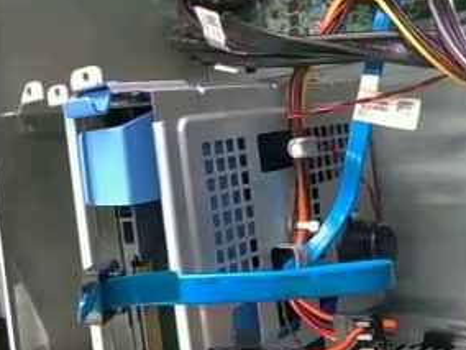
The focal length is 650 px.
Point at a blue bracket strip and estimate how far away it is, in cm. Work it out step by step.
Pixel: (114, 291)
Edge pixels: (80, 296), (390, 263)
Apparent span = √((390 − 80)² + (296 − 263)²) = 312 px
Real span ≈ 8.6 cm
Distance = focal length × real span ÷ apparent span = 650 × 8.6 ÷ 312 = 17.9 cm
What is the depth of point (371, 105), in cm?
25.8
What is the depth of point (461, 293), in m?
0.305
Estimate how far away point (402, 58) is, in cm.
24.3
